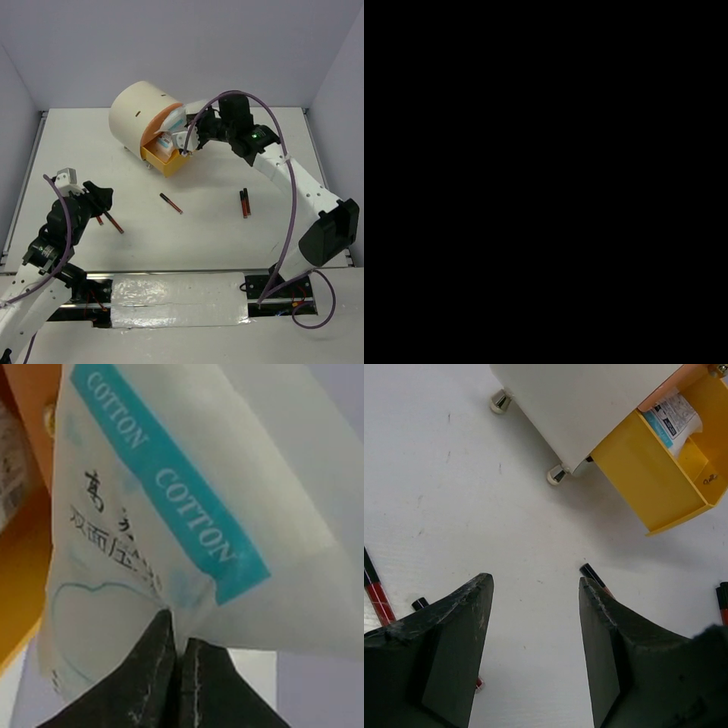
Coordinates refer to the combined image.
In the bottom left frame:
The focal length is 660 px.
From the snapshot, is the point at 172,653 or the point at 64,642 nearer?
the point at 172,653

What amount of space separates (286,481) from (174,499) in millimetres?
22

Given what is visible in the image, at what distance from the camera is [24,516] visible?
0.377m

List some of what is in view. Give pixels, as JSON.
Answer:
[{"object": "clear cotton packet", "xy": [196, 495]}]

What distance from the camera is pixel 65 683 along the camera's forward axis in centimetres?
16.6

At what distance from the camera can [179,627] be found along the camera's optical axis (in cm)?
12.9

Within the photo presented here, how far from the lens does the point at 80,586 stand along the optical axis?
0.155 metres

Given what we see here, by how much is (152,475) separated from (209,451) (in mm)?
13

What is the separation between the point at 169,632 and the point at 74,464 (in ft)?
0.144

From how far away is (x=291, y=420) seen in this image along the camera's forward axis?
0.114 meters

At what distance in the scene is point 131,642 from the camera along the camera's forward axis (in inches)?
5.84

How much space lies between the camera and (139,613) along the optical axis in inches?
5.69

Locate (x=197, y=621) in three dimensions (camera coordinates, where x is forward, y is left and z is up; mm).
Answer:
(128, -3, -15)

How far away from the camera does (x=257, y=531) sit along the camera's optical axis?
0.119 metres

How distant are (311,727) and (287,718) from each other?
1.9 centimetres

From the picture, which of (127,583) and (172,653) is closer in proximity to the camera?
(172,653)

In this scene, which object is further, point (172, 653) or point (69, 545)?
point (69, 545)

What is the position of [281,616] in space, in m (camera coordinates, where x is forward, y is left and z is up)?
(0.119, -0.018, -0.013)
